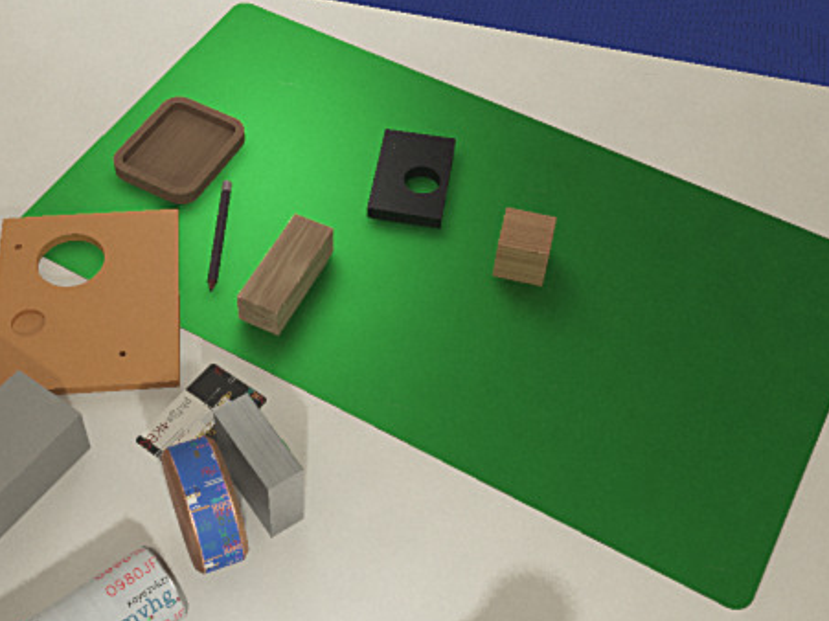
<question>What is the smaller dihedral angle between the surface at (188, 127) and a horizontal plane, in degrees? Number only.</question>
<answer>0</answer>
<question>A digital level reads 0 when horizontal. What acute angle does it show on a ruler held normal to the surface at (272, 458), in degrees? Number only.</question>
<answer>90</answer>
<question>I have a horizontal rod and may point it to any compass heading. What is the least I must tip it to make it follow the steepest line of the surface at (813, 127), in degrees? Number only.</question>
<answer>0</answer>
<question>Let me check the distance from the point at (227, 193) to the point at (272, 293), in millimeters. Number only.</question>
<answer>128</answer>
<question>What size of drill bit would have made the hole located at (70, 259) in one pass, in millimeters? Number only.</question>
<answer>54</answer>
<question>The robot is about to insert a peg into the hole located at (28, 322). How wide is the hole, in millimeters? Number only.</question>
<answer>26</answer>
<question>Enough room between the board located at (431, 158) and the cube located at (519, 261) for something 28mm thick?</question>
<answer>Yes.</answer>
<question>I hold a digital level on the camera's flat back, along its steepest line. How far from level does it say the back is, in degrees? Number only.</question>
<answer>37</answer>
